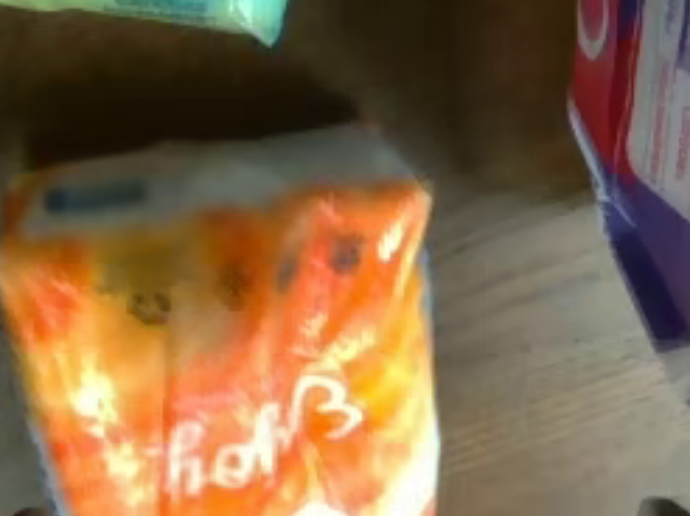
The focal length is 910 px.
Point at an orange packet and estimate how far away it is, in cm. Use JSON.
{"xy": [211, 267], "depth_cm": 10.5}
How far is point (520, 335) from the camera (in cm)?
15.6
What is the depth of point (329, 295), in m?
0.112
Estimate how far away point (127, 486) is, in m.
0.117
